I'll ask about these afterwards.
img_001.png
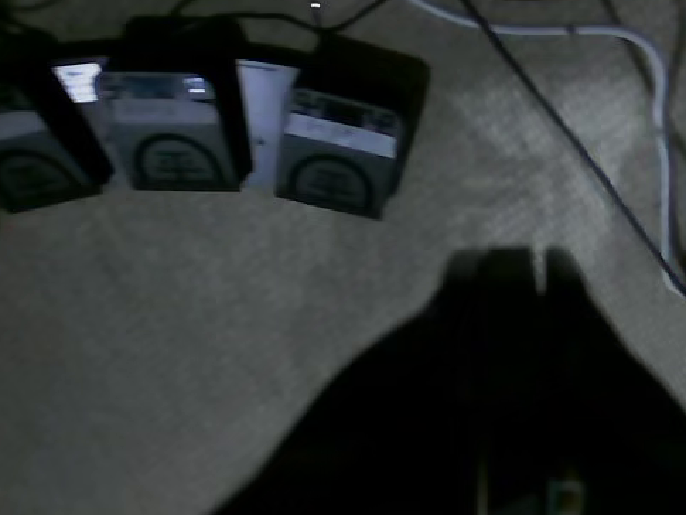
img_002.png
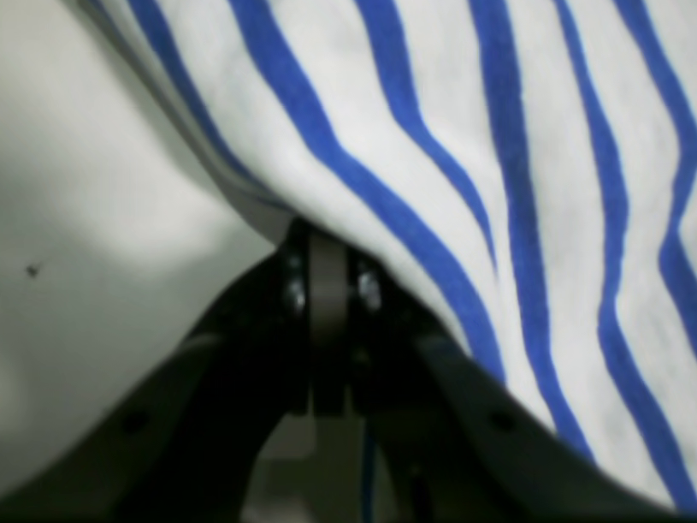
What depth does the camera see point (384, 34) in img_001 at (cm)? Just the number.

58.0

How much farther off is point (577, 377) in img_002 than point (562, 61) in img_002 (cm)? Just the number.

2.2

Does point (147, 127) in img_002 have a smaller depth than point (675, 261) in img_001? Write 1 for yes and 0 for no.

1

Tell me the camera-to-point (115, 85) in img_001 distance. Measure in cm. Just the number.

61.2

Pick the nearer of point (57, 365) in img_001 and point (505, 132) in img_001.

point (505, 132) in img_001

